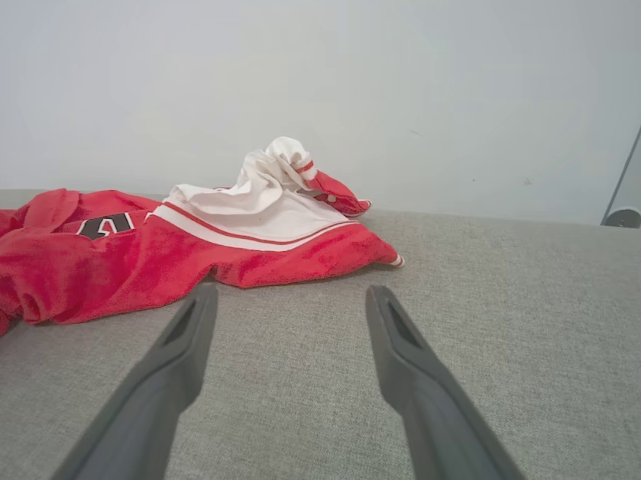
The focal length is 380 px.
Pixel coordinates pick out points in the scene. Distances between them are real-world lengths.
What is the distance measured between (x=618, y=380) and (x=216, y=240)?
253 mm

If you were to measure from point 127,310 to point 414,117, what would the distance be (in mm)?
430

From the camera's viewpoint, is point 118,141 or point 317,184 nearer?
point 317,184

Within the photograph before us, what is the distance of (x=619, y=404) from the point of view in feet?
0.605

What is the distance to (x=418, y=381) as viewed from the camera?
7.8 cm

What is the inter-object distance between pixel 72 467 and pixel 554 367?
22.3 cm

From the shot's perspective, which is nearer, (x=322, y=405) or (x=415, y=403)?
(x=415, y=403)

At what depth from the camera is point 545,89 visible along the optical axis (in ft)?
1.562

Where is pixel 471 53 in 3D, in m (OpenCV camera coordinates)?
(0.179, -0.223, 0.472)

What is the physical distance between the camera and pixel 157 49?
1.761 feet

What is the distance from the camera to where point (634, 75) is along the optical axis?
452 millimetres

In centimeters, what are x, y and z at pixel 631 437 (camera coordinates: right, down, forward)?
(13.9, 8.9, 17.0)

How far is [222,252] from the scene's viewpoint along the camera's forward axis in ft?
0.886

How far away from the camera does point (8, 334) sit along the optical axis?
0.237 metres

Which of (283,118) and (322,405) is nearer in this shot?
(322,405)

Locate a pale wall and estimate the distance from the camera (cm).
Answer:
[257, 47], 51.4 cm

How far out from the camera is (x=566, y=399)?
0.187 metres

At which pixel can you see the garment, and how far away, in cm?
(105, 269), 24.2 cm

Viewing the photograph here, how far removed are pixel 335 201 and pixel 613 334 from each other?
207mm
